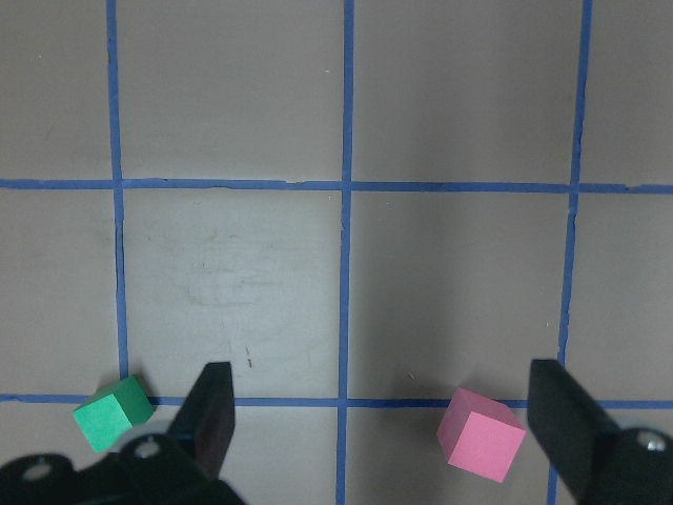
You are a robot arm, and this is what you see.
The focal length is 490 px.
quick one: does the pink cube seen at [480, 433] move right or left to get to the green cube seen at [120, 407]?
left
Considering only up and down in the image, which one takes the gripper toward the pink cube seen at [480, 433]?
down
